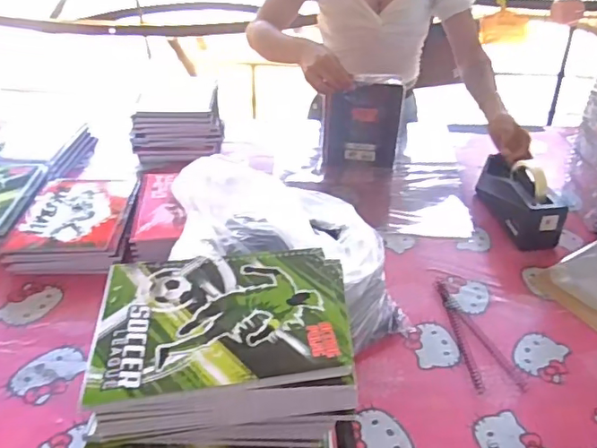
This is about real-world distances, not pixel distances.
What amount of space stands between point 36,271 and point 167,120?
402 millimetres

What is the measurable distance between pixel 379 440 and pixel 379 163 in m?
0.634

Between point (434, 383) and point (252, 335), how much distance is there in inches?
13.34

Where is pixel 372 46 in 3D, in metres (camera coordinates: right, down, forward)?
(0.184, -0.440, 1.249)

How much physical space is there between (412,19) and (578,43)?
930mm

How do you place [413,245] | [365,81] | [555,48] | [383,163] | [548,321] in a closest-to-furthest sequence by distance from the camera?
1. [548,321]
2. [413,245]
3. [365,81]
4. [383,163]
5. [555,48]

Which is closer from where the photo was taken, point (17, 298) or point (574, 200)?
point (17, 298)

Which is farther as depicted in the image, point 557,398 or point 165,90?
point 165,90

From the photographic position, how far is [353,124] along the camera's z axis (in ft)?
3.648

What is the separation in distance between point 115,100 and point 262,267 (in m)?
1.564

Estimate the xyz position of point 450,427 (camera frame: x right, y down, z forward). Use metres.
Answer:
(0.184, 0.239, 0.646)

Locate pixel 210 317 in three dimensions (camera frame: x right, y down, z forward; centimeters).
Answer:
(-7.2, 7.7, 47.4)

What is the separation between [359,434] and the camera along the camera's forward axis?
2.097 ft

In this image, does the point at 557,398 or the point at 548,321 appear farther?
the point at 548,321

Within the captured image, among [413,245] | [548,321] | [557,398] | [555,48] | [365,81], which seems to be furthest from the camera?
[555,48]

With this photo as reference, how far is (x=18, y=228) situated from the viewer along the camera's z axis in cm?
88.0

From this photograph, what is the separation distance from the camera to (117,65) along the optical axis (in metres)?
1.824

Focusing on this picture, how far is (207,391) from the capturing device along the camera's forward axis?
0.422m

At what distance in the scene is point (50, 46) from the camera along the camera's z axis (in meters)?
1.867

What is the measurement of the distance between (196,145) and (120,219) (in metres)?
0.286

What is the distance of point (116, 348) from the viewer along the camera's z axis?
448 millimetres

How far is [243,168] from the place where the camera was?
72.4 centimetres

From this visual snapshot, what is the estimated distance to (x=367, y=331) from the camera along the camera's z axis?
726mm
